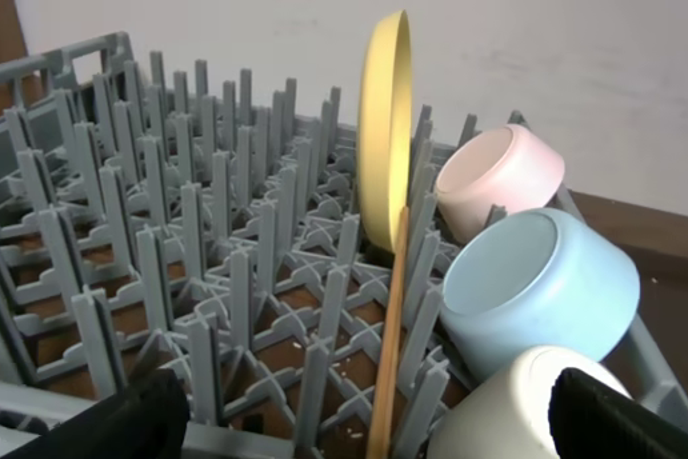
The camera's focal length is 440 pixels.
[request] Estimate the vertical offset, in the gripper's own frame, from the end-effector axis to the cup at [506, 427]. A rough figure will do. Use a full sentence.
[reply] The TCP, moving up or down in the gripper's own frame to center on the cup at [506, 427], needs to go 7 centimetres down.
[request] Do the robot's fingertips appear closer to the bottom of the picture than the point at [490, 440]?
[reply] No.
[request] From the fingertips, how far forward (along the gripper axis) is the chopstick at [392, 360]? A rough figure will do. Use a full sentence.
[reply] Ignoring sideways offset, the chopstick at [392, 360] is ahead of the fingertips along the gripper's axis by 14 centimetres.
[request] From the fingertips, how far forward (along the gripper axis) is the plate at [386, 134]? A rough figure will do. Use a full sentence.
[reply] Ignoring sideways offset, the plate at [386, 134] is ahead of the fingertips along the gripper's axis by 19 centimetres.
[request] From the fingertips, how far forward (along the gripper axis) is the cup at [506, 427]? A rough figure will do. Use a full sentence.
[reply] Ignoring sideways offset, the cup at [506, 427] is ahead of the fingertips along the gripper's axis by 5 centimetres.
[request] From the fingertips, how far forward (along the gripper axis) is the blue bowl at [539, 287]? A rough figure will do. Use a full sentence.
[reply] Ignoring sideways offset, the blue bowl at [539, 287] is ahead of the fingertips along the gripper's axis by 12 centimetres.
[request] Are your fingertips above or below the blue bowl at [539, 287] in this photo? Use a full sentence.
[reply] The fingertips appear below the blue bowl at [539, 287] in the photo.
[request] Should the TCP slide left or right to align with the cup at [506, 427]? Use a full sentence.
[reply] To bring the tool in line with the cup at [506, 427], nudge it right.
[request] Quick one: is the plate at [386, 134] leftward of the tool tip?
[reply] no
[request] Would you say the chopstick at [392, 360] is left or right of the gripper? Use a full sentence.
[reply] The side of the gripper that the chopstick at [392, 360] is on is the right.
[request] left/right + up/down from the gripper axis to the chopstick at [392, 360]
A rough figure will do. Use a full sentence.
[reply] The sideways and vertical offset from the gripper's axis to the chopstick at [392, 360] is 2 centimetres to the right and 11 centimetres down.
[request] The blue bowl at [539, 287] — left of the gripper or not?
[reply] no
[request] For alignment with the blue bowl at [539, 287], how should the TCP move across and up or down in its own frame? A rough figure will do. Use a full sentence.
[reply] To center the blue bowl at [539, 287] on the tool axis, the gripper moves 9 centimetres to the right and 5 centimetres down.
